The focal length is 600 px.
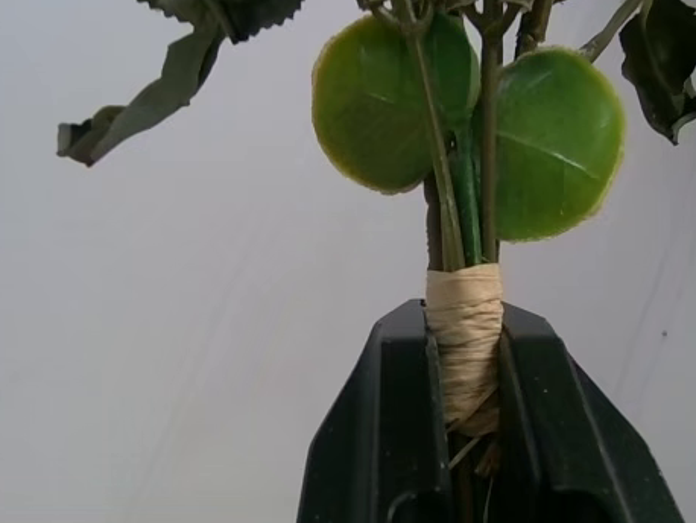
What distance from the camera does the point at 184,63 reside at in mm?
106

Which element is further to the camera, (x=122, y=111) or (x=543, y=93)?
(x=122, y=111)

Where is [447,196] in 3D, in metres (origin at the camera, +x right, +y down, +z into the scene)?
(0.014, -0.009, 0.083)

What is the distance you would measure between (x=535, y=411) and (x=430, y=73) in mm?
49

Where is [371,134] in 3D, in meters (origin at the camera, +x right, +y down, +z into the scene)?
(0.004, -0.019, 0.089)

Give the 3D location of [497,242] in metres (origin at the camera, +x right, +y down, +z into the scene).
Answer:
(0.022, -0.003, 0.087)

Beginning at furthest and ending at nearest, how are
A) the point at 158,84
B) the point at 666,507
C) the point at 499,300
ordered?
the point at 158,84 > the point at 499,300 > the point at 666,507

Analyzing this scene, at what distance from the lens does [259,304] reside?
0.63m

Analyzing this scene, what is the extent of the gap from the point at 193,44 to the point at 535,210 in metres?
0.06

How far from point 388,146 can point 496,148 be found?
0.62 inches

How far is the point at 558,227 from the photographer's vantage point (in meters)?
0.09

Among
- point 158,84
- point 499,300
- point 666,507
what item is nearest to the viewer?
point 666,507

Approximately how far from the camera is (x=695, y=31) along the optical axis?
10.7cm

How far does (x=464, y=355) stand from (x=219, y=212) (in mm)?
514

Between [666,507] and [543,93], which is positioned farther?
[543,93]

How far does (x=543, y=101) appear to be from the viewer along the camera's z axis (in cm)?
8.6

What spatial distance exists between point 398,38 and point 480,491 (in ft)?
0.21

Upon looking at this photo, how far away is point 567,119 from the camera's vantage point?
0.09 m

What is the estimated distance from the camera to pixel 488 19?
0.09 m

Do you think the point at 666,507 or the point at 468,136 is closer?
the point at 666,507

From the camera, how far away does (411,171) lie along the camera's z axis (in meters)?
0.09

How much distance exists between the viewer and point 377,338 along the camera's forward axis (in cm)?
8.1

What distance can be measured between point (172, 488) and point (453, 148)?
593 millimetres
